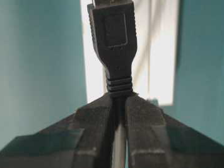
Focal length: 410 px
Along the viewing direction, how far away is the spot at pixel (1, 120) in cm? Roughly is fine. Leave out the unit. 31
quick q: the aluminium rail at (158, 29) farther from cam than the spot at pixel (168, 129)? yes
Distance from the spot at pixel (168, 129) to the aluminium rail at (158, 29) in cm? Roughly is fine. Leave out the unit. 16
